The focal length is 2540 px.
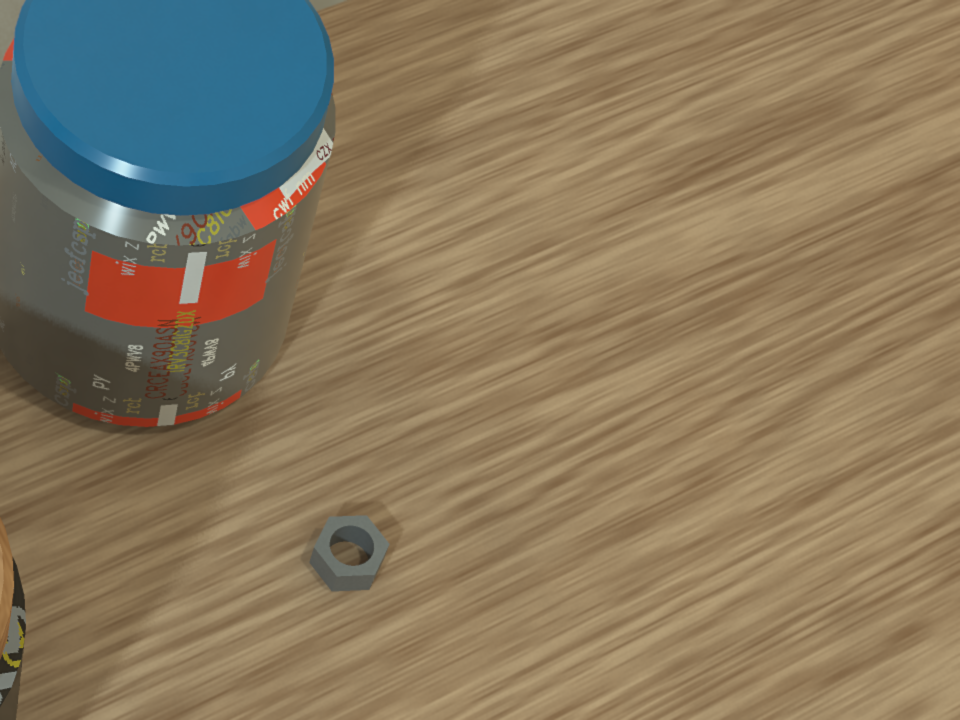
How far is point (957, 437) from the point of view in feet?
2.202

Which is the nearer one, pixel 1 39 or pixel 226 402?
pixel 226 402

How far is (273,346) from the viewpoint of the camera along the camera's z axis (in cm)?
62.4

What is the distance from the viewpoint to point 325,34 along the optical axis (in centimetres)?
56.6

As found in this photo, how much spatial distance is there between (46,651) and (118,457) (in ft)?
0.179

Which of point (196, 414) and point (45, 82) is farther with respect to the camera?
point (196, 414)

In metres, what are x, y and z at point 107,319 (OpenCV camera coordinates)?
(-0.085, -0.009, 0.578)

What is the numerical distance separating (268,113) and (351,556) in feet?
0.402

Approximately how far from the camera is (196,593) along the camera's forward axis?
0.604 m

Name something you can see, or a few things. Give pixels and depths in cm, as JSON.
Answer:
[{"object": "jar", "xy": [157, 197], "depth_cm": 54.1}]

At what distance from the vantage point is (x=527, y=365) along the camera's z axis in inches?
25.84

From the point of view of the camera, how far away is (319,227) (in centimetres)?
66.6

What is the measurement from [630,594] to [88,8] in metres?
0.196

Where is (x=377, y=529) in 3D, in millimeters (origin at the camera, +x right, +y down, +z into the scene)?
(-25, 41, 613)

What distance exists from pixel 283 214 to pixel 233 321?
0.038m

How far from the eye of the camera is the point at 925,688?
24.79 inches

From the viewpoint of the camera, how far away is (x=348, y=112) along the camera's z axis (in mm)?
688

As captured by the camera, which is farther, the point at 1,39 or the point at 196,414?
the point at 1,39
